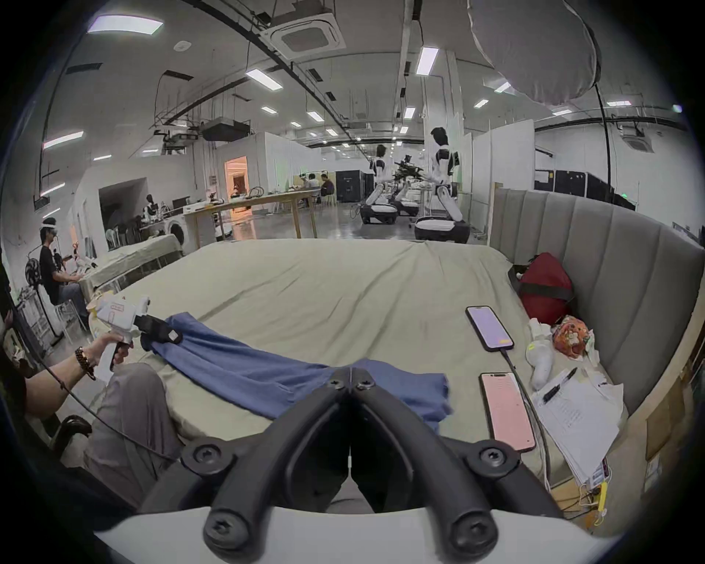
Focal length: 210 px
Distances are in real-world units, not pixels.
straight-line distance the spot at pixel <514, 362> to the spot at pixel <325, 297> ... 51 centimeters.
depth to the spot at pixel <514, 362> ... 32 centimeters.
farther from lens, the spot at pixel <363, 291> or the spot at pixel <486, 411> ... The spot at pixel <363, 291>.
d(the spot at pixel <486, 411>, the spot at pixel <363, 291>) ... 46 centimeters.
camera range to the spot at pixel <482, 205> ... 293 centimeters.
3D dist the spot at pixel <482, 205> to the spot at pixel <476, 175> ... 64 centimeters.
